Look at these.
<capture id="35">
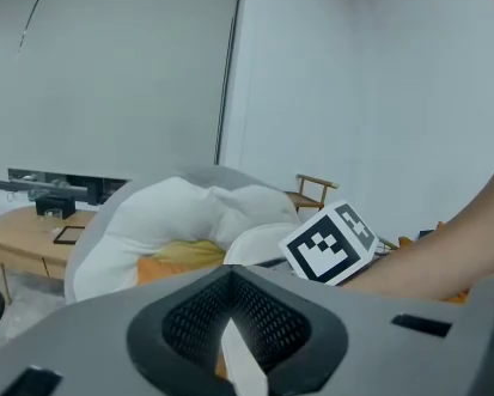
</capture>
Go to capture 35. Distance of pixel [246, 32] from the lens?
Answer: 88.2 cm
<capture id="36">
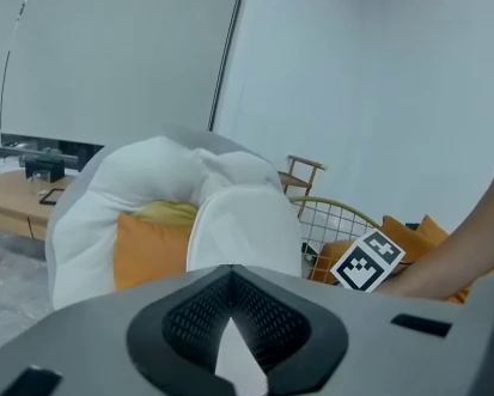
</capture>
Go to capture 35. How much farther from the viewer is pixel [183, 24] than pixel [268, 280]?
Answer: 78.9 cm
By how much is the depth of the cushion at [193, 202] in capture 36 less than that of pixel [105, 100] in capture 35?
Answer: 35.6 cm
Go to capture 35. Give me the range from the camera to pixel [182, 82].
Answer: 102.2 cm
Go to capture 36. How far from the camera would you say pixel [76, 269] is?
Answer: 35.0 cm
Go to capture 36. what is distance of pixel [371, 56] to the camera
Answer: 104.8 cm
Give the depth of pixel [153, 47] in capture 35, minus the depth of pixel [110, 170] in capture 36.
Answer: 49.4 cm
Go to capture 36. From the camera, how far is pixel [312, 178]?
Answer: 100.4 cm
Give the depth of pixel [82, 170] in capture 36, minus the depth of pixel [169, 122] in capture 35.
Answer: -66.3 cm
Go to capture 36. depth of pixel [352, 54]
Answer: 108.7 cm
